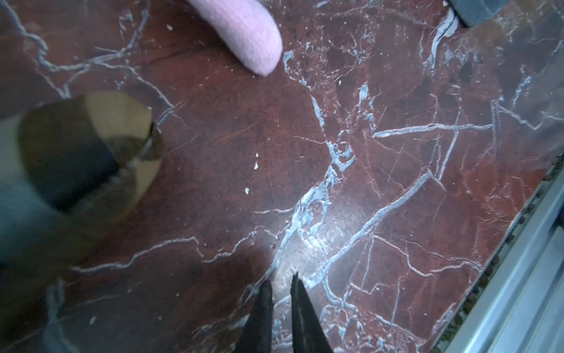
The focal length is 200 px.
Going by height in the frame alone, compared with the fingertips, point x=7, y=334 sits lower.
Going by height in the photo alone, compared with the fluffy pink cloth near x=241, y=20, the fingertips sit lower.
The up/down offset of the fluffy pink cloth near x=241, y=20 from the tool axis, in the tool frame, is 11 centimeters up.
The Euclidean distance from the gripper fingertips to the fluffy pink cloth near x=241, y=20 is 13 centimeters.
